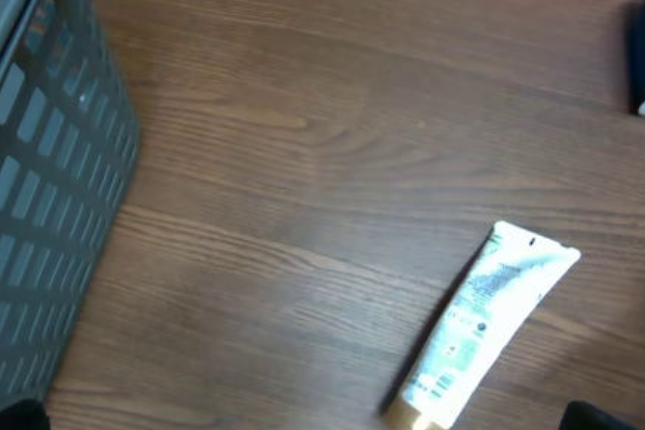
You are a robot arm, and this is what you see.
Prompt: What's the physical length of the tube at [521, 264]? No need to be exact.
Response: 0.21 meters, roughly.

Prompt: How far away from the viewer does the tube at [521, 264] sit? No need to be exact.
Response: About 0.41 meters.

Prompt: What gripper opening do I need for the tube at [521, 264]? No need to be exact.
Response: It measures about 0.06 meters.

